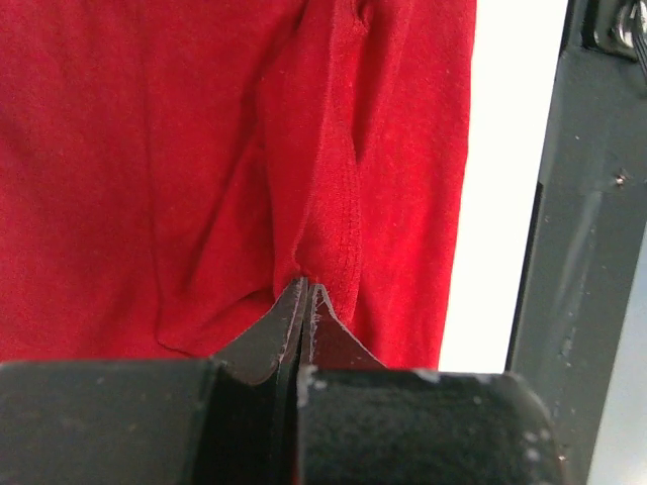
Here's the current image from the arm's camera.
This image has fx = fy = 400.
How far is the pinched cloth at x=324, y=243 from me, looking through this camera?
6.5 in

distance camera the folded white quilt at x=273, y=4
This image doesn't seem to have a folded white quilt in it.

